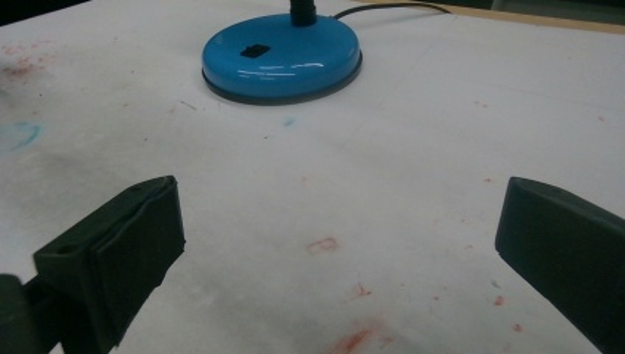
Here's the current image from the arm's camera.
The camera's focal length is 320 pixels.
[request] camera to the spot at (591, 114) longer than camera to the spot at (89, 229)? Reply YES or NO.
[reply] YES
[request] camera to the small black switch at (254, 50) longer than camera to the spot at (198, 278)? Reply YES or NO.
[reply] YES
[request] camera to the spot at (44, 149) longer than camera to the spot at (59, 16)? Reply YES or NO.
[reply] NO
